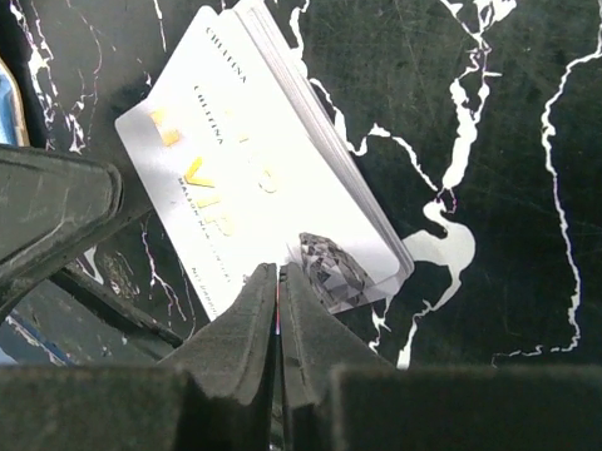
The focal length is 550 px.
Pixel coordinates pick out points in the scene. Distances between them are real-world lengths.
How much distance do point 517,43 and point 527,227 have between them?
0.041 metres

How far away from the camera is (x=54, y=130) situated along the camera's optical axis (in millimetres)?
236

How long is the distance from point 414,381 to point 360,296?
0.383 ft

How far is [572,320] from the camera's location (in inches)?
5.01

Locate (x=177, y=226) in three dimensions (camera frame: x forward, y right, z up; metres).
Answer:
(0.187, -0.043, 0.000)

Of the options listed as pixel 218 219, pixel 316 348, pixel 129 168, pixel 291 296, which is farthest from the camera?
pixel 129 168

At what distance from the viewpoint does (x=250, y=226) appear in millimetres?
165

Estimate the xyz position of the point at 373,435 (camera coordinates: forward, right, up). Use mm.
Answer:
(31, 4, -12)

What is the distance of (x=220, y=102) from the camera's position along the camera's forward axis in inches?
5.90

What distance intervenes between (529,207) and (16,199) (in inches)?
4.74

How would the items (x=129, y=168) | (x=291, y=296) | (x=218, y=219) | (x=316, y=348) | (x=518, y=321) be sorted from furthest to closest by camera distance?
1. (x=129, y=168)
2. (x=218, y=219)
3. (x=518, y=321)
4. (x=291, y=296)
5. (x=316, y=348)

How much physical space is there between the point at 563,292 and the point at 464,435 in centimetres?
10.7

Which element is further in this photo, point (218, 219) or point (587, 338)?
point (218, 219)

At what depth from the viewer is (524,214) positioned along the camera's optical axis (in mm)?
123

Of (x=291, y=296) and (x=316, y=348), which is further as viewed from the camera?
(x=291, y=296)

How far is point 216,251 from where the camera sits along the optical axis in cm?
18.0

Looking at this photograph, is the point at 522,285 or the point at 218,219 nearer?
the point at 522,285

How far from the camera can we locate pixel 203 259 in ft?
0.613

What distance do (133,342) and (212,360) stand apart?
0.727ft

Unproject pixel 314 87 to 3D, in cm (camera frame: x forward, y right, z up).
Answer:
(14.2, 0.3, 3.7)

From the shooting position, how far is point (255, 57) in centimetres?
13.7

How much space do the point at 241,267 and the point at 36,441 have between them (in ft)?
0.475

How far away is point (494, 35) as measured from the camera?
0.362 ft
